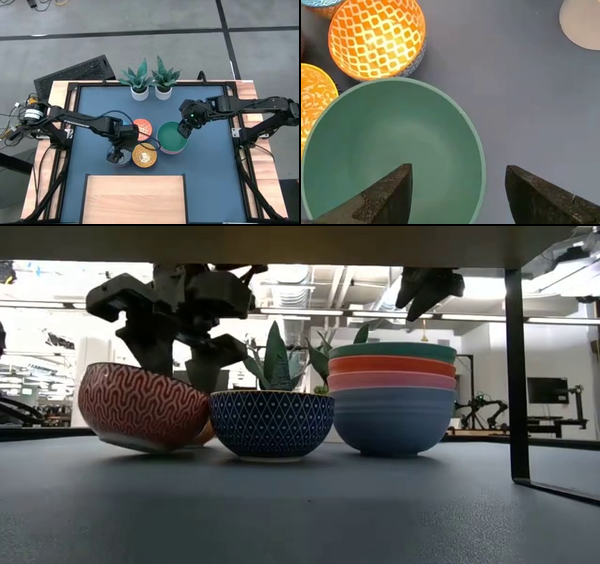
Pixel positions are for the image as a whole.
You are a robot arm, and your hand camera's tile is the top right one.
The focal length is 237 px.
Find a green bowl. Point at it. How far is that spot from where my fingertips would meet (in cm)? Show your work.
Where the fingertips would meet: at (460, 174), depth ~ 10.9 cm
Green bowl: at (390, 154), depth ~ 25.2 cm
Forward = object depth - fingertip depth = 25.2 - 10.9 = 14.3 cm
Right of the fingertips ~ -6.0 cm
Down from the fingertips ~ 0.3 cm
Total distance = sqrt(forward**2 + right**2 + down**2) = sqrt(14.3**2 + (-6.0)**2 + 0.3**2) = 15.5 cm
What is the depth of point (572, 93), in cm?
29.8
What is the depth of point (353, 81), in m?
0.333
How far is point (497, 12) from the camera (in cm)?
33.1
